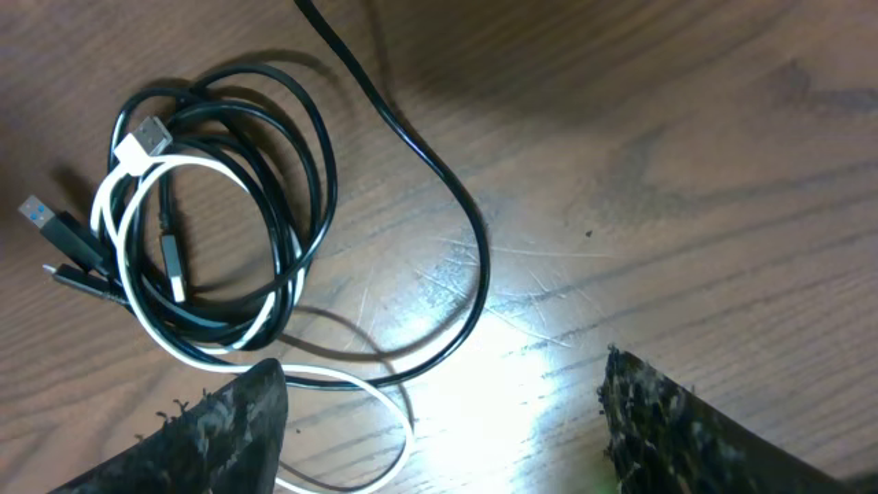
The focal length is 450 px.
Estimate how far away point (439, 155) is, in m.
0.198
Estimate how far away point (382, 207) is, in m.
0.205
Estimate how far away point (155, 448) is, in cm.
6.0
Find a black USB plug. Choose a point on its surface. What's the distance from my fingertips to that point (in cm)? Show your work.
Where the fingertips would meet: pixel (434, 408), depth ~ 9.5 cm
Black USB plug: pixel (62, 231), depth ~ 20.1 cm
Ahead = object depth - fingertip depth = 20.1 - 9.5 = 10.6 cm
Right of the fingertips ~ -17.0 cm
Down from the fingertips ~ -4.1 cm
Distance = sqrt(ahead**2 + right**2 + down**2) = sqrt(10.6**2 + (-17.0)**2 + (-4.1)**2) = 20.4 cm
